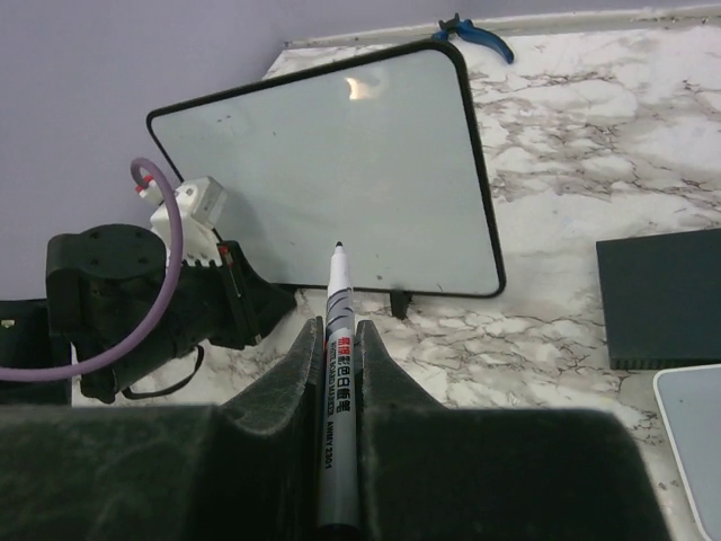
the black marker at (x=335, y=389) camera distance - 11 cm
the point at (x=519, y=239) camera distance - 41 cm
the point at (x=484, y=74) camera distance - 54 cm
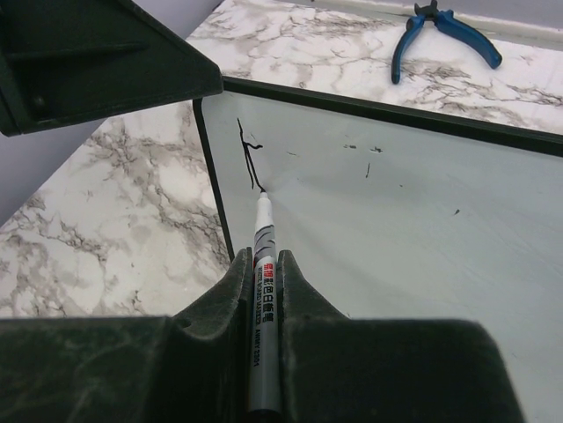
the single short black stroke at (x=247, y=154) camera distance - 19 cm
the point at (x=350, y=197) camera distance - 17 cm
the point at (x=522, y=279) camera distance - 15 cm
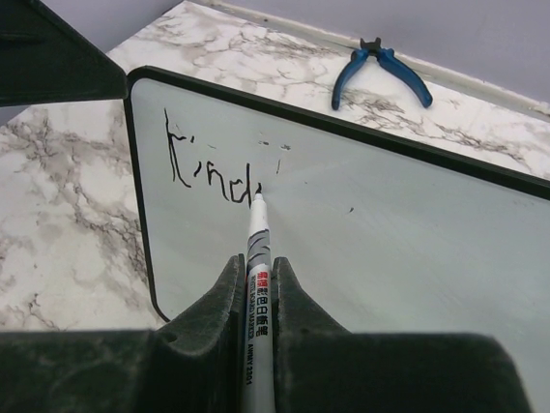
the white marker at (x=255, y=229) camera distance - 16 cm
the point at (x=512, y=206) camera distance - 15 cm
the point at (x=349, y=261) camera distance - 20 cm
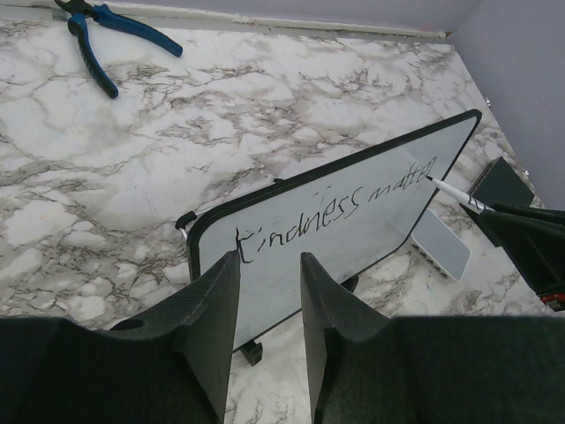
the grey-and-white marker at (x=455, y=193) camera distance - 33 cm
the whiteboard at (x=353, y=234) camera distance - 32 cm
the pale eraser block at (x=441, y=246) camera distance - 51 cm
